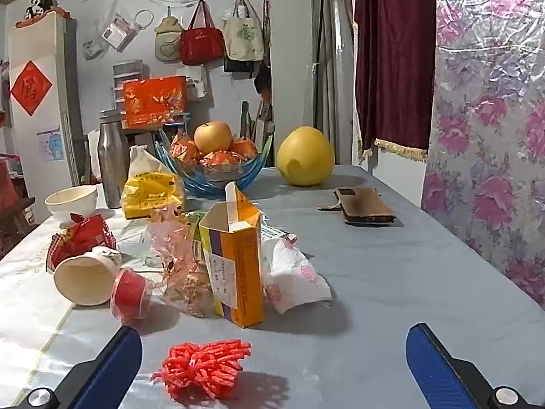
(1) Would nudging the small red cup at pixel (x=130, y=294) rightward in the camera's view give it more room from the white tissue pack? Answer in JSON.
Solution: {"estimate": "no"}
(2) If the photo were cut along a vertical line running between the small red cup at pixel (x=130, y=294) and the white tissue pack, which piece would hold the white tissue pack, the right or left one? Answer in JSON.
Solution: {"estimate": "right"}
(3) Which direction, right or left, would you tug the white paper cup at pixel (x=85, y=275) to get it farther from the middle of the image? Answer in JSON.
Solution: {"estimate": "left"}
